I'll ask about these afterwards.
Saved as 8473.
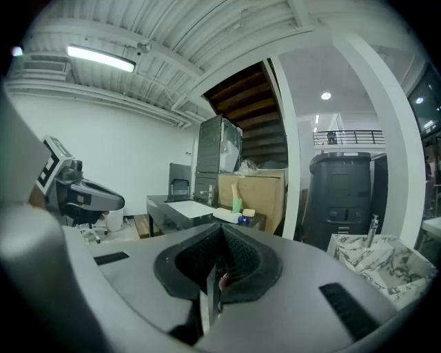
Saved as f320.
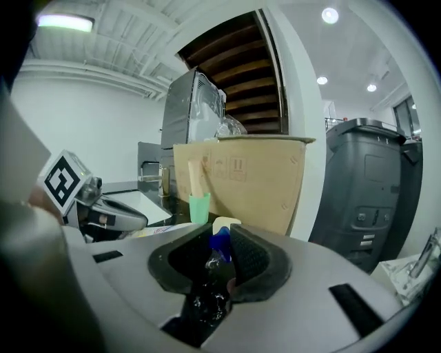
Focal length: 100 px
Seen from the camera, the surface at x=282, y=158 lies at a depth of 0.23 m.
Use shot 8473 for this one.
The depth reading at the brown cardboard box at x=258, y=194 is 0.70 m.
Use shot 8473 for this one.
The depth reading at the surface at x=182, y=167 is 2.79 m.
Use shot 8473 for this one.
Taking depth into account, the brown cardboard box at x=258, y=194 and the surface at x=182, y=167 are 2.50 m apart.
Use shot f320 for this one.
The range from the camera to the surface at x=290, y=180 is 0.23 m.
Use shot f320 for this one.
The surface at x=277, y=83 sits 1.10 m from the camera.
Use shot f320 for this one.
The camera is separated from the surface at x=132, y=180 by 1.89 m.
